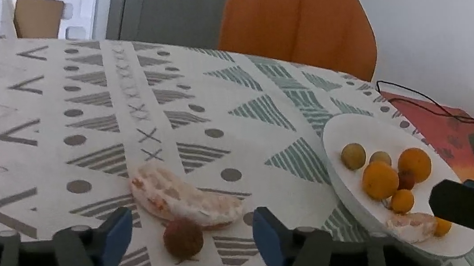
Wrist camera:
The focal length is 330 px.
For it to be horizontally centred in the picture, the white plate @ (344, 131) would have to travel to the left.
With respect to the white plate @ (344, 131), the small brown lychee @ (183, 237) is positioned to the left in the frame.
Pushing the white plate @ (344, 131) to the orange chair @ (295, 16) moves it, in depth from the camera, farther
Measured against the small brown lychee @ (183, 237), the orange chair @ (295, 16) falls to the right in the image.
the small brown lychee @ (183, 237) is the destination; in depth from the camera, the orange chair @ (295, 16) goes closer
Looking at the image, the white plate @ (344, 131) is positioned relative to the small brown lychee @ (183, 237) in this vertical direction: up.
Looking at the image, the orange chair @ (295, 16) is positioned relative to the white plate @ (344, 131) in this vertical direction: up.
